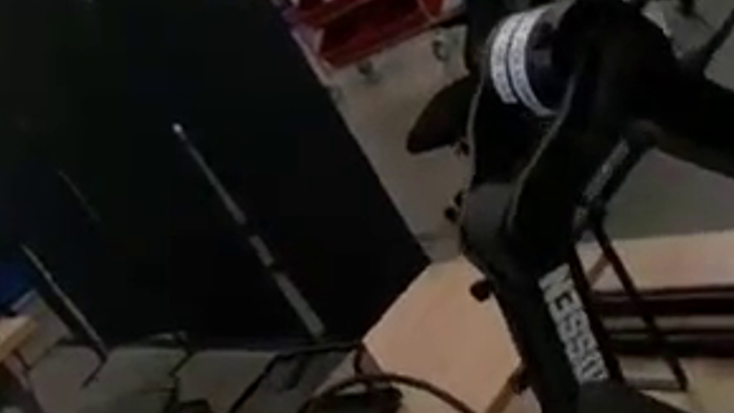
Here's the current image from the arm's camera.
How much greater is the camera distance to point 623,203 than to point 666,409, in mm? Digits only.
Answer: 2618
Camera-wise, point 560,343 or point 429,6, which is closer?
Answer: point 560,343
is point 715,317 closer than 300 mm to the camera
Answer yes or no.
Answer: no
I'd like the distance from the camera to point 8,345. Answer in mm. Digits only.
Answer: 2343
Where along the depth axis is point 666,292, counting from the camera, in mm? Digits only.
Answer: 786
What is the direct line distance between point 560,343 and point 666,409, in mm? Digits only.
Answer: 362
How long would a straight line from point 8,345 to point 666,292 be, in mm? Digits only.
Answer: 2087
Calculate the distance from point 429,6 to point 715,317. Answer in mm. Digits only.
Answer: 3168
